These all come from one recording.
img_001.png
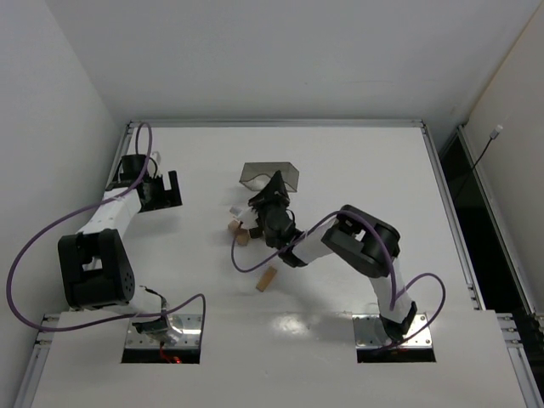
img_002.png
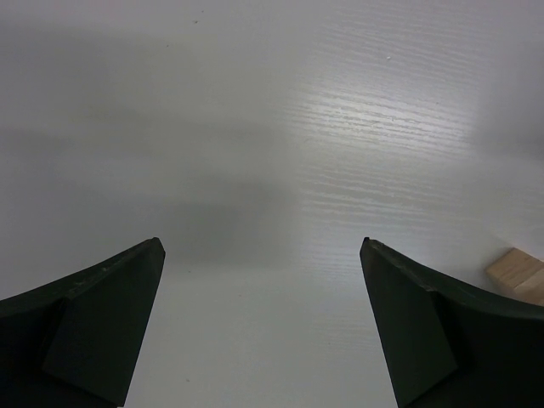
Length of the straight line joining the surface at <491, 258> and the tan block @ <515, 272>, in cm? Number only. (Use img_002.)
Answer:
1.8
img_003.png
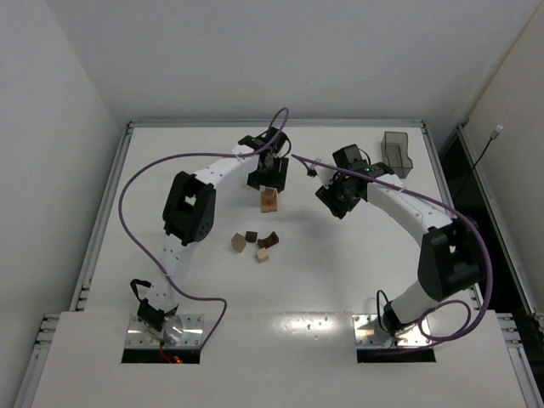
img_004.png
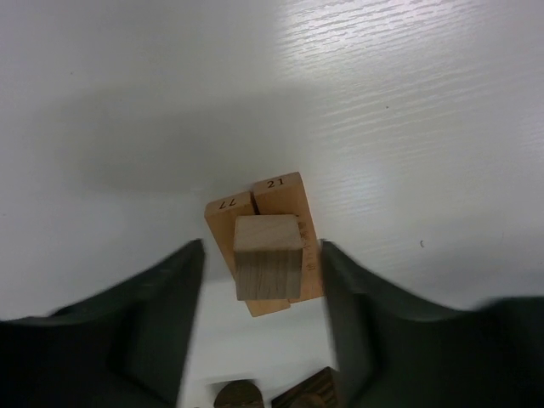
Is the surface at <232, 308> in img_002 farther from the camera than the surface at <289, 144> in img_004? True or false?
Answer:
true
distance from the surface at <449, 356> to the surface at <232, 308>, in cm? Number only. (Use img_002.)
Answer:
19.0
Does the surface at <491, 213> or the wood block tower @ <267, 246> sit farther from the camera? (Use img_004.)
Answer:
surface at <491, 213>
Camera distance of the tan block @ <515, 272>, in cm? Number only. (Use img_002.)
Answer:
24.1
